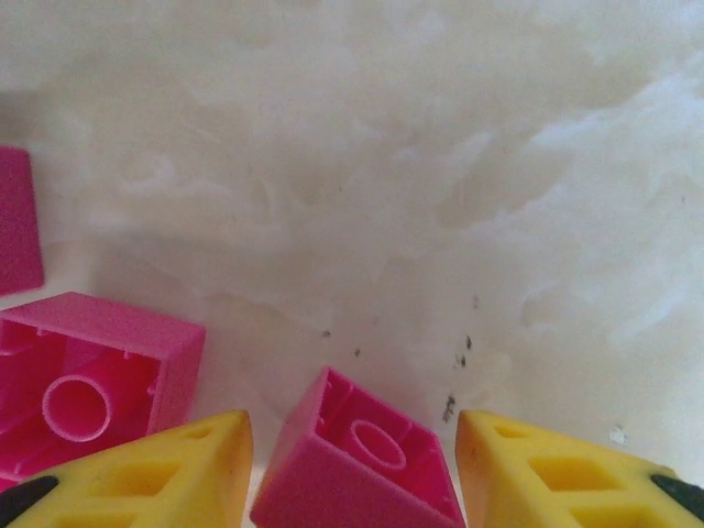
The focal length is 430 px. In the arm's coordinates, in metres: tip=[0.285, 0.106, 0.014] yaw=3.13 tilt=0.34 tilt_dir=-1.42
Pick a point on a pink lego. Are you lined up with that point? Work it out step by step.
Pink lego: pixel (353, 464)
Spot straight below the gripper: (355, 432)
Gap right in the image ≈ 0.001 m
Gap up in the image ≈ 0.003 m
Image right, in the arm's axes = (cos(yaw), sin(yaw)) = (cos(3.13), sin(3.13)) = (-1.000, 0.012)
Image up, in the arm's axes = (-sin(yaw), cos(yaw)) = (-0.012, -1.000)
Move = gap right * image right + gap up * image up = 0.001 * (-1.000, 0.012) + 0.003 * (-0.012, -1.000) = (-0.001, -0.003) m
Goal = tip + move = (0.285, 0.106) + (-0.001, -0.003) = (0.284, 0.103) m
Distance to move = sqrt((-0.001)^2 + (-0.003)^2) = 0.003 m
Lined up (within 0.02 m)? 0.003 < 0.02, so yes
